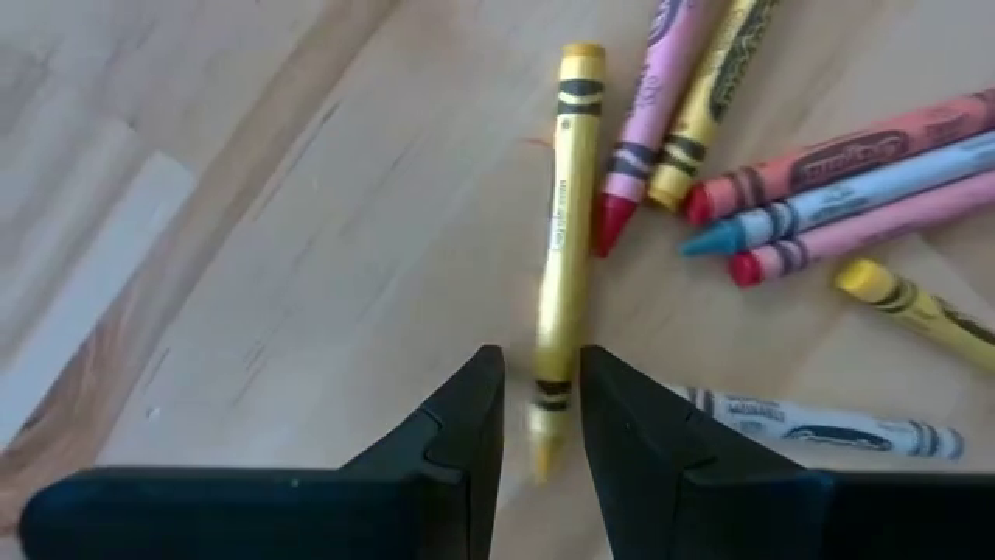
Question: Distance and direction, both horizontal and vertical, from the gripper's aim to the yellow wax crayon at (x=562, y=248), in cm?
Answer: 0.2 cm to the right / 2.7 cm up.

